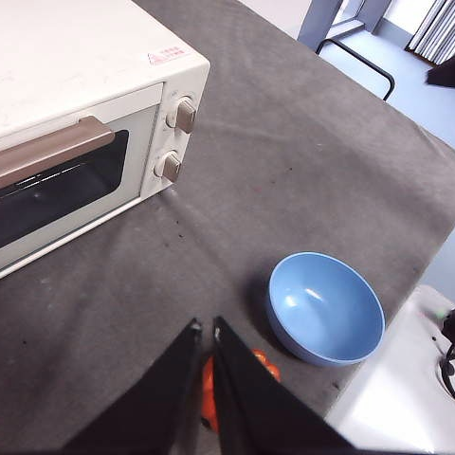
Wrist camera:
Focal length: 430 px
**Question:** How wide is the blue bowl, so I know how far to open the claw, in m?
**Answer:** 0.135 m

